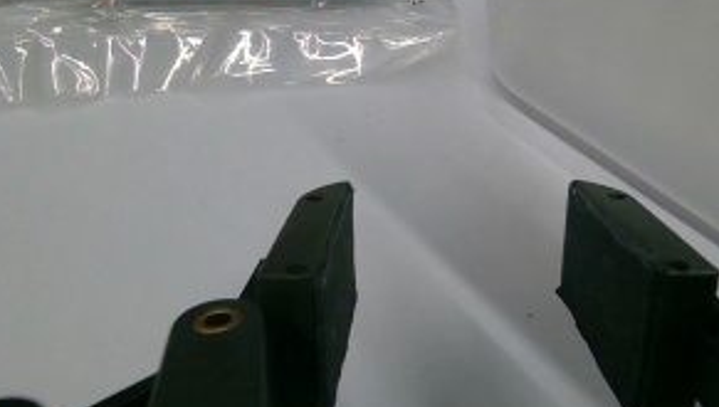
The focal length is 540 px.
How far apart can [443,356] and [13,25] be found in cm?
19.0

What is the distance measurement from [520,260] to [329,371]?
79 millimetres

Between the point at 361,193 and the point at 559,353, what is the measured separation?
2.75 inches

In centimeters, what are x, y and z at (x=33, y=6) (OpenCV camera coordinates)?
(-11.8, -7.2, 20.5)

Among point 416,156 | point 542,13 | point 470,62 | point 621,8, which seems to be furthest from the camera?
point 470,62

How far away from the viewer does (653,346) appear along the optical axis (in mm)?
71

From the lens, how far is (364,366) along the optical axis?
130 mm

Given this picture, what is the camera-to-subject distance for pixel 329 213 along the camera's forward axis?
0.293 feet

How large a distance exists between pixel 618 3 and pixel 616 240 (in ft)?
0.230

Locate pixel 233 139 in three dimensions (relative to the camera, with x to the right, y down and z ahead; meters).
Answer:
(-0.040, -0.021, 0.178)

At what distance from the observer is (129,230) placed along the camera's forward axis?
0.530 feet

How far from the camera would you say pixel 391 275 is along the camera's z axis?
5.61 inches

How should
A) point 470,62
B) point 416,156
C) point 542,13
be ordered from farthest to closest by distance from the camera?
point 470,62
point 416,156
point 542,13

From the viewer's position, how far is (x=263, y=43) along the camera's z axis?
200 mm

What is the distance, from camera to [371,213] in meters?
0.155

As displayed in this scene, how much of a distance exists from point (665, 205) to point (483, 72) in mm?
75

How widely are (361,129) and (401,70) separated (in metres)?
0.030

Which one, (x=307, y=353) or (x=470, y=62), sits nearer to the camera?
(x=307, y=353)

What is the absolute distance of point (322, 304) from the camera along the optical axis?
0.073 m

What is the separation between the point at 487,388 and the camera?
123 millimetres

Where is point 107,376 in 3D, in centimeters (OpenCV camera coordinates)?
(-6.0, 4.1, 13.7)

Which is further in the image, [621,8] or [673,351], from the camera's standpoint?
[621,8]

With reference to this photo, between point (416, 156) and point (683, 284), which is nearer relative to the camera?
point (683, 284)
